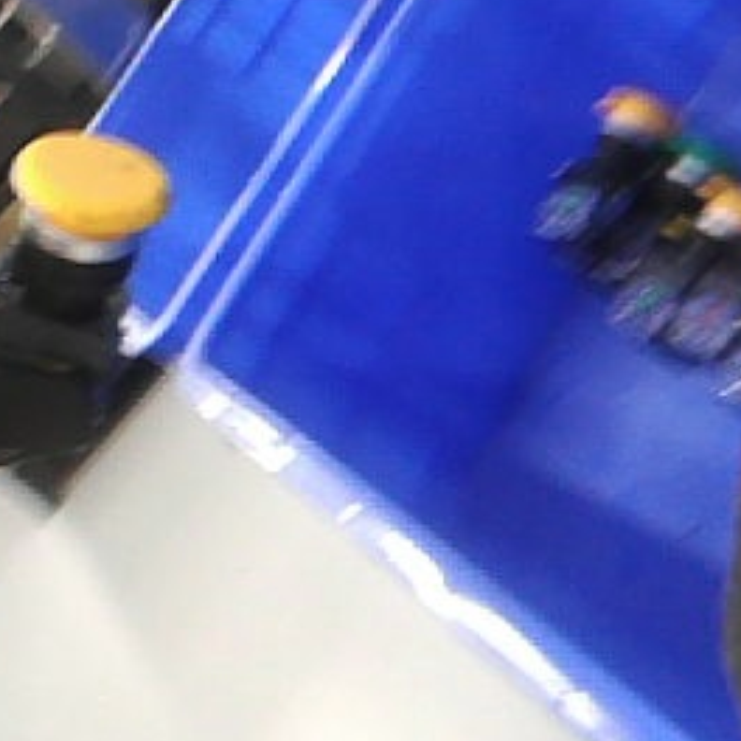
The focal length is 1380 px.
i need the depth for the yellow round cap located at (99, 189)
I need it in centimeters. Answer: ~32.5 centimeters
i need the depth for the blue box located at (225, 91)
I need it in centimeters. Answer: ~112.1 centimeters
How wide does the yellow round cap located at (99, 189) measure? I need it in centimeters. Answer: ~3.7 centimeters
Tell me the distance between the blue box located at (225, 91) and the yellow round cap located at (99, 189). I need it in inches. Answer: ~31.5 inches
